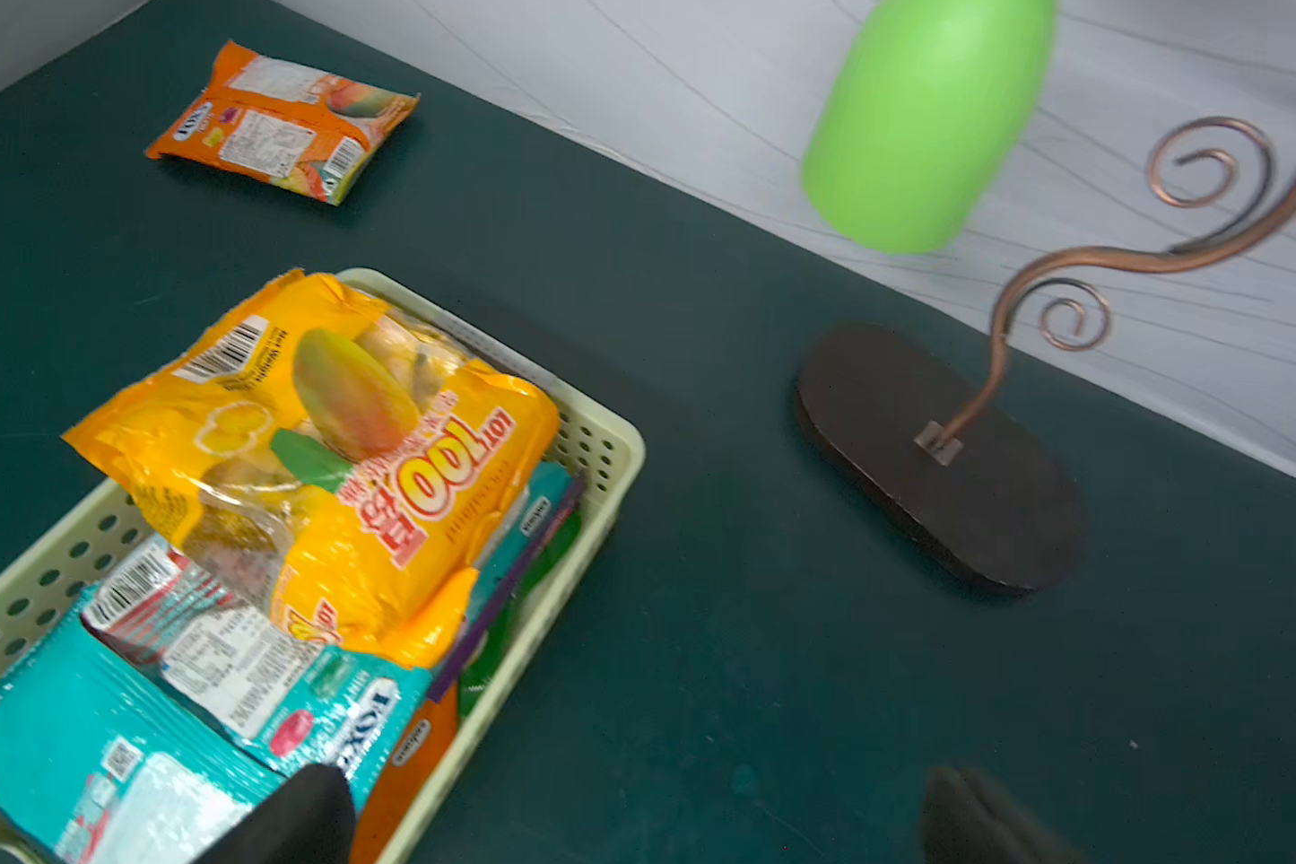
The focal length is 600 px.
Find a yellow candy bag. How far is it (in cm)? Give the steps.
Position in the image: (329, 454)
Endpoints: (164, 368), (481, 549)
Apparent size = sqrt((481 - 164)^2 + (549 - 368)^2) = 365 px
Physical size: about 17.4 cm
Distance = focal length * physical size / apparent size = 600 * 17.4 / 365 = 28.6 cm
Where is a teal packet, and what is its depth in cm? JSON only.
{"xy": [78, 749], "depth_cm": 24.8}
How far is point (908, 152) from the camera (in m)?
0.25
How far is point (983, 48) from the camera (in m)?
0.22
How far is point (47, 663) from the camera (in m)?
0.26
